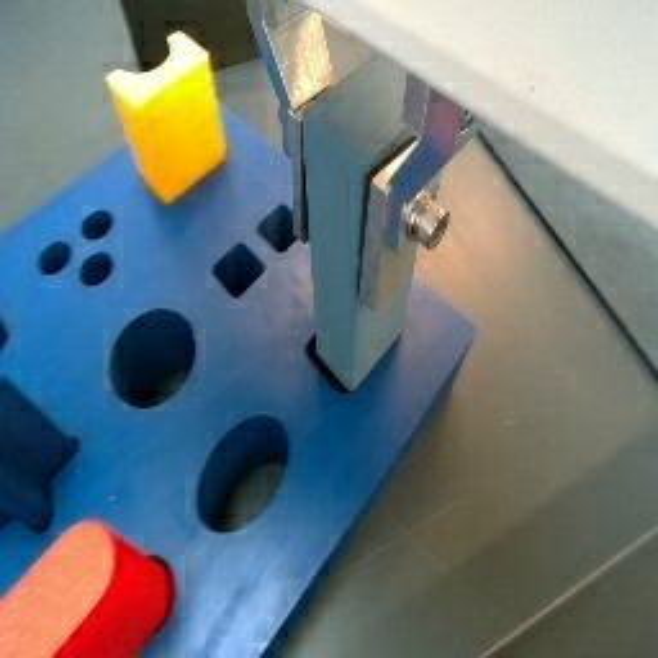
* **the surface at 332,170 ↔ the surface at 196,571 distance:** 5.0 in
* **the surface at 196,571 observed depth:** 6.2 in
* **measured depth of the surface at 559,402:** 9.6 in
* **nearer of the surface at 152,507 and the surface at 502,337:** The surface at 152,507
